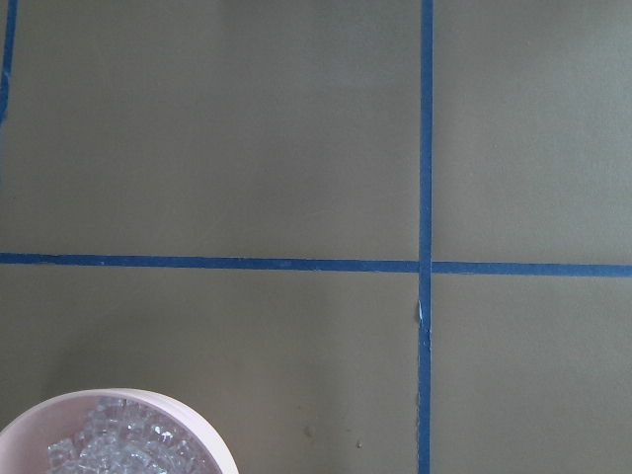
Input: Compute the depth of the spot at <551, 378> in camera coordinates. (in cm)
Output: 37.7
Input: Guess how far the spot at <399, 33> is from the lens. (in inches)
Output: 16.2
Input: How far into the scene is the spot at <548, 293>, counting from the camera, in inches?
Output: 15.1
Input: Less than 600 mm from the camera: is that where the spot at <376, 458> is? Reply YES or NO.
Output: YES
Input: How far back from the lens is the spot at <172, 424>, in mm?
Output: 358
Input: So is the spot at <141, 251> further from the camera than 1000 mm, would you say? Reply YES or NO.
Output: NO
